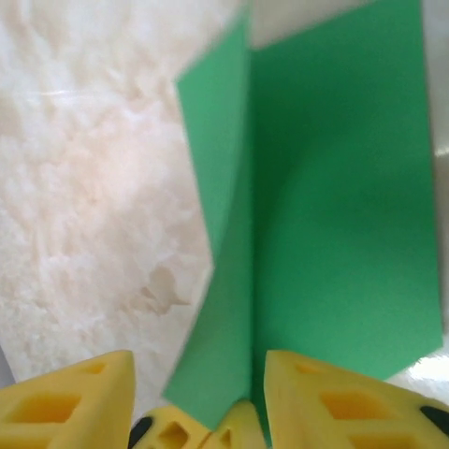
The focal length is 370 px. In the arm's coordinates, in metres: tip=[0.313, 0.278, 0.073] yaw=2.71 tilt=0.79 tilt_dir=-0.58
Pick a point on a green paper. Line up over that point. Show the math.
Green paper: at (340, 290)
Going straight down, the gripper lands at: (323, 280)
Error right in the picture ≈ 0.007 m
Error up in the picture ≈ -0.001 m
Picture right, in the arm's axes = (cos(yaw), sin(yaw)) = (cos(2.71), sin(2.71)) = (-0.908, 0.418)
Picture up, in the arm's axes = (-sin(yaw), cos(yaw)) = (-0.418, -0.908)
Move = error right × picture right + error up × picture up = 0.007 × (-0.908, 0.418) + (-0.001) × (-0.418, -0.908) = (-0.006, 0.004) m
New position = tip + move = (0.313, 0.278) + (-0.006, 0.004) = (0.307, 0.282) m
Distance to move = √((-0.006)² + 0.004²) = 0.007 m
Already lined up (within 0.02 m)? 0.007 < 0.02, so yes
